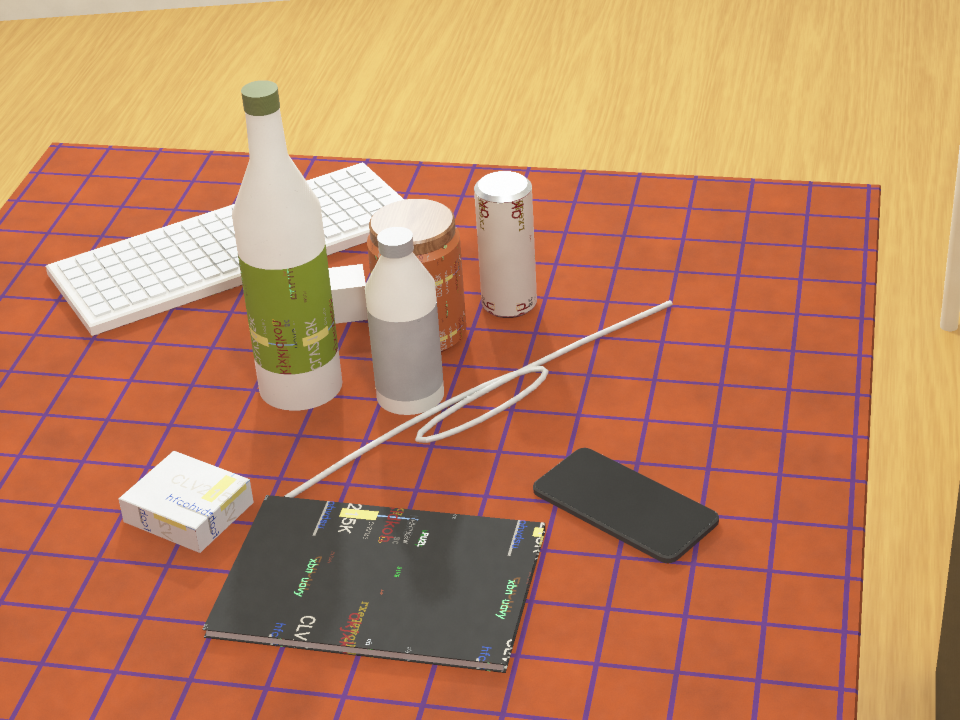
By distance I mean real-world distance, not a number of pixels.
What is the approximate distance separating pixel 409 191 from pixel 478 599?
0.64 meters

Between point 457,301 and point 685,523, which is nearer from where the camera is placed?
point 685,523

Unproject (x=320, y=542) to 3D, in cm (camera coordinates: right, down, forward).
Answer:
(-12.9, 14.7, 147.9)

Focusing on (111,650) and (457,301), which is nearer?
(111,650)

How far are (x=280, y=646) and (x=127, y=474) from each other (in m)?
0.27

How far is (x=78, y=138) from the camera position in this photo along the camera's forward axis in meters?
3.57

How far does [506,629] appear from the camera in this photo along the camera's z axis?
1.39m

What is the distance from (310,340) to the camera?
1601 millimetres

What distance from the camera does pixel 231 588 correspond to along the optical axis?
144.0 centimetres

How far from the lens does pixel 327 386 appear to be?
1639 millimetres

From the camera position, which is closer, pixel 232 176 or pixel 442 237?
pixel 442 237

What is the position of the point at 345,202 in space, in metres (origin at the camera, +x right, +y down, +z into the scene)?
(-0.139, -0.163, 1.897)

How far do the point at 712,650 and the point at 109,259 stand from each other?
78.2 cm

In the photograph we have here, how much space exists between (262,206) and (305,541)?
0.922 ft

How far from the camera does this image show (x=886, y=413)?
272.7cm

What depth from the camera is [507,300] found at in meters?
1.72

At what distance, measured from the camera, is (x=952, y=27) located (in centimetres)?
374.7

